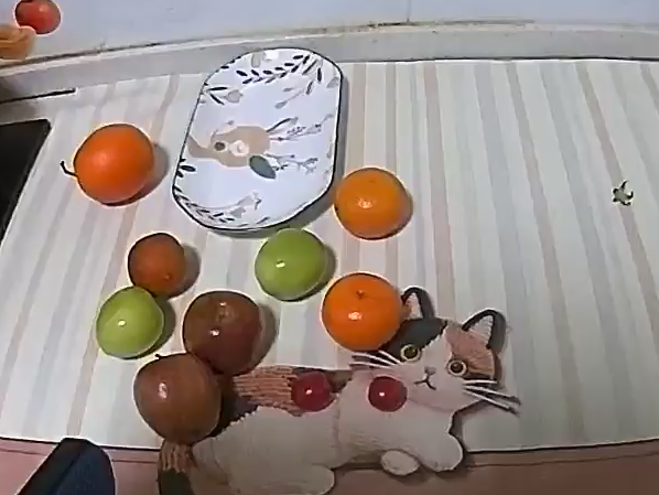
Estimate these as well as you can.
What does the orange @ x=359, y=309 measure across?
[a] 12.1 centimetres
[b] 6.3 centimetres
[b]
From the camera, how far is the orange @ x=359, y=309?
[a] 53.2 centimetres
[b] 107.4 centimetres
[a]
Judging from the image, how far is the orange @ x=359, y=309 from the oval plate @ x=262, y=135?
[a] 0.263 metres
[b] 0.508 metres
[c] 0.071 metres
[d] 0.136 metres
[a]
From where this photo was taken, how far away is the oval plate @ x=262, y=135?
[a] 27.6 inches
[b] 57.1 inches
[a]
